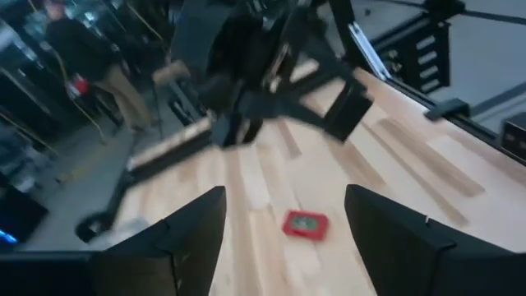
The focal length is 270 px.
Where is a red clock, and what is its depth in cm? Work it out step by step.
Location: (306, 224)
Edge pixels: (303, 236), (307, 212)
Apparent span = sqrt((307 - 303)^2 + (236 - 212)^2) = 24 px
Real span ≈ 3.7 cm
Distance from the camera = focal length * real span / apparent span = 270 * 3.7 / 24 = 41.6 cm
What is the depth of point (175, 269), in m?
0.060
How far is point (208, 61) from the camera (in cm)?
19.7
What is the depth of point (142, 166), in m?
0.815
